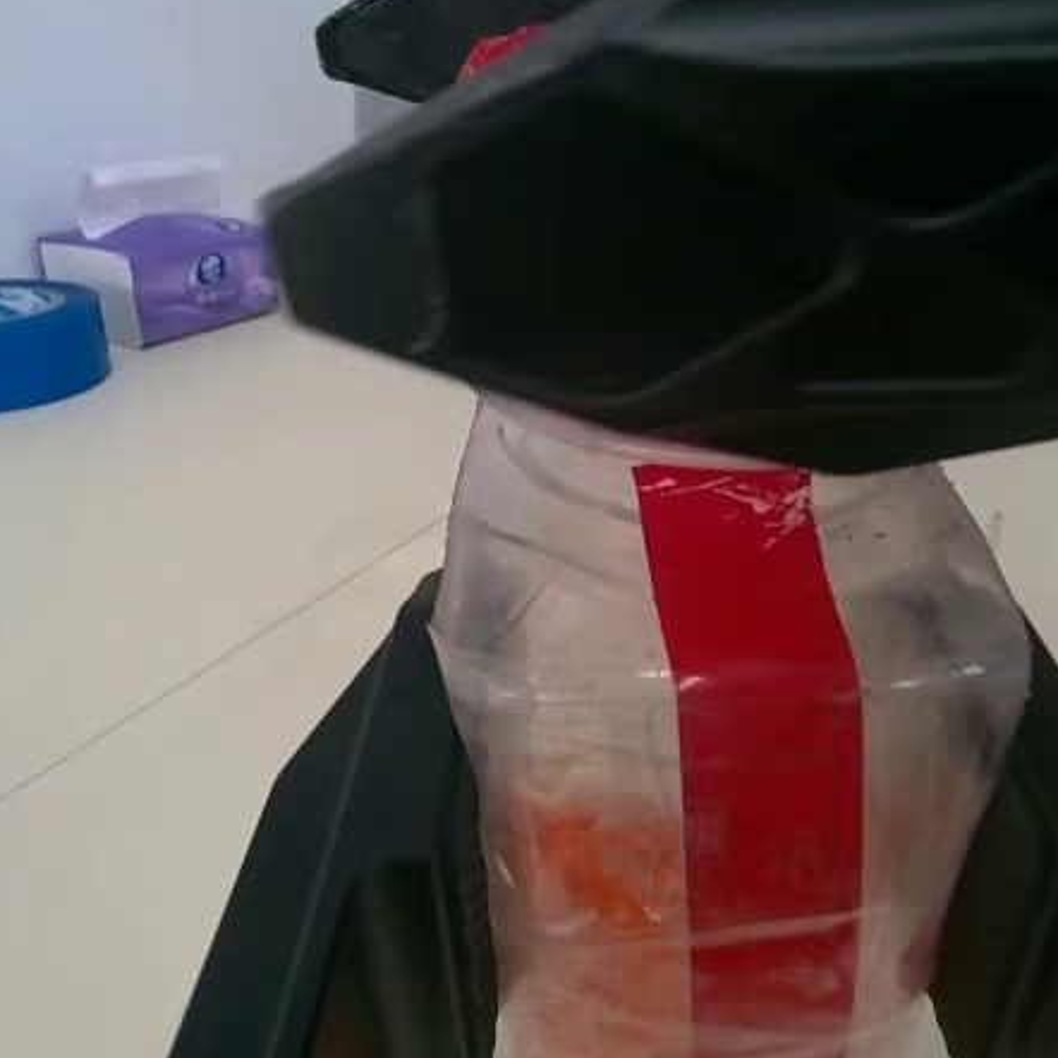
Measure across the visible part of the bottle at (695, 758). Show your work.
True size: about 3.5 cm
Edge pixels: (460, 724), (988, 802)
Size in pixels = sqrt((988 - 460)^2 + (802 - 724)^2) = 534 px
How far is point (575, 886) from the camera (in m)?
0.063
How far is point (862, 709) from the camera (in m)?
0.057
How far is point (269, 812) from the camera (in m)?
0.061
